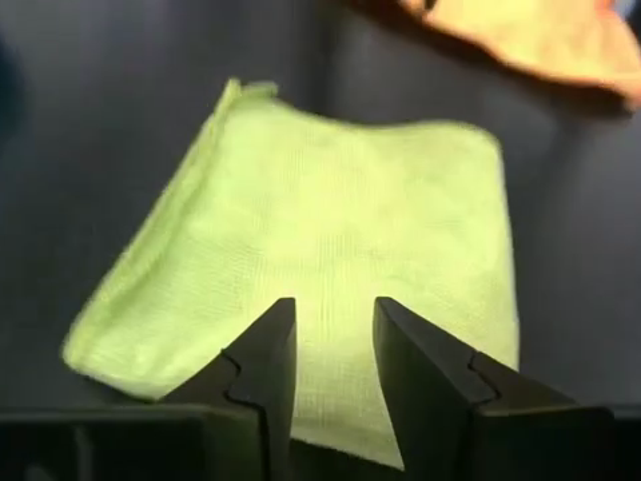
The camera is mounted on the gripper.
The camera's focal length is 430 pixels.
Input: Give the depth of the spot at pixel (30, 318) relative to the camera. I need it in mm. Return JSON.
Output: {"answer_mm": 158}
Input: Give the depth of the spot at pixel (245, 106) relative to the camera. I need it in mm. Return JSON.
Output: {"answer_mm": 243}
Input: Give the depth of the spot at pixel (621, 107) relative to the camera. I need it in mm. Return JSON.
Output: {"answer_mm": 322}
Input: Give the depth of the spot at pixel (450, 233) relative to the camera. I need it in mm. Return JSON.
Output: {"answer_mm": 207}
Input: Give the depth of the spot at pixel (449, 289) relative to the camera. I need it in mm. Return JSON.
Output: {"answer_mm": 187}
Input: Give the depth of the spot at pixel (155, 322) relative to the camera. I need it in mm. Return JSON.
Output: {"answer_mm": 159}
